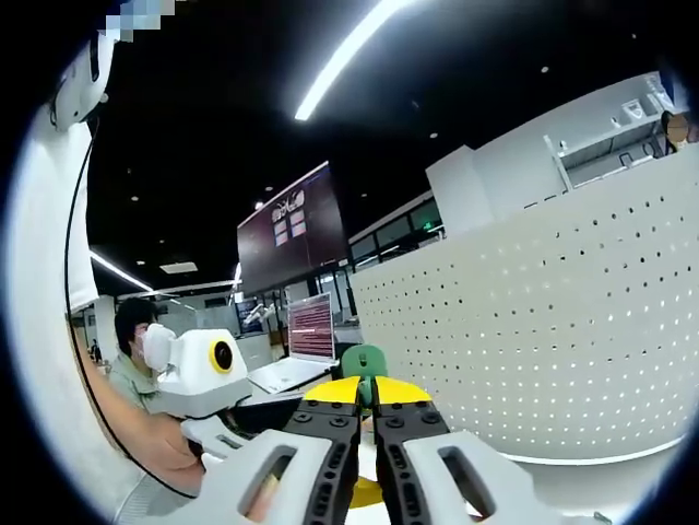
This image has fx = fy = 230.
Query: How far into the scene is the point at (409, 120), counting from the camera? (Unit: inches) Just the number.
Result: 82
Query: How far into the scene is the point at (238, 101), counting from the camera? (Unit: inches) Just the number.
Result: 53
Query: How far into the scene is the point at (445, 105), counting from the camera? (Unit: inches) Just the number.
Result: 73
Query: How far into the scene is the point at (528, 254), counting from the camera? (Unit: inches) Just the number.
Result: 9
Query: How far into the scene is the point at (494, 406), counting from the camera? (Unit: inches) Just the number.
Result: 10
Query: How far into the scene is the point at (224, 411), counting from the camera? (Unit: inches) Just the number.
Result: 5
